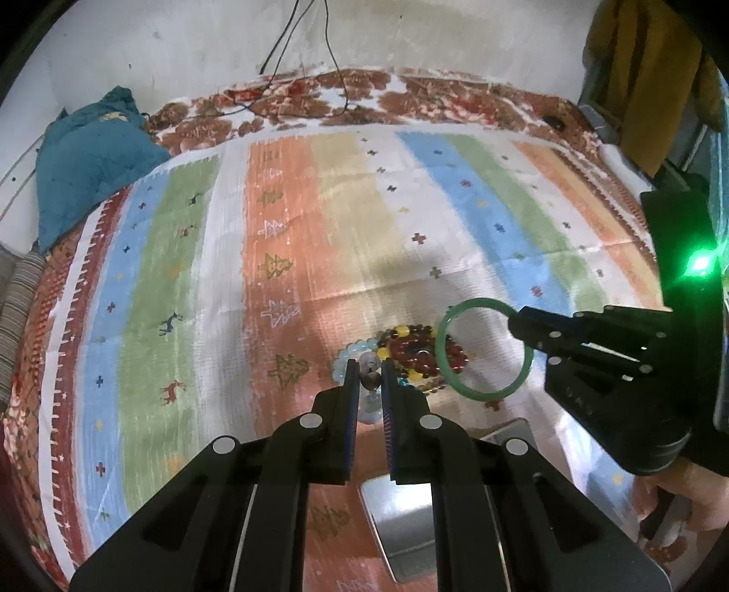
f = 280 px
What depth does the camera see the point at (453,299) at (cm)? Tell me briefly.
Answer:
Somewhere near 31.9 cm.
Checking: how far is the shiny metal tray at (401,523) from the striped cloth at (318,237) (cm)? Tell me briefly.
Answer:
About 33.7 cm apart.
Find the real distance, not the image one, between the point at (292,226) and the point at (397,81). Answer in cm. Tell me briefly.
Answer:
Around 65.0 cm.
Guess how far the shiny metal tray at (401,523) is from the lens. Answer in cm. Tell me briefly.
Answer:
The depth is 18.5 cm.
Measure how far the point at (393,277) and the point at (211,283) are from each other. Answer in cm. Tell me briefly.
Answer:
It comes to 22.4 cm.
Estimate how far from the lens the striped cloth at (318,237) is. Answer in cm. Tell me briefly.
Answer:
I'd estimate 35.5 cm.
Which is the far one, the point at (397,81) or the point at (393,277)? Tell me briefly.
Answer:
My answer is the point at (397,81).
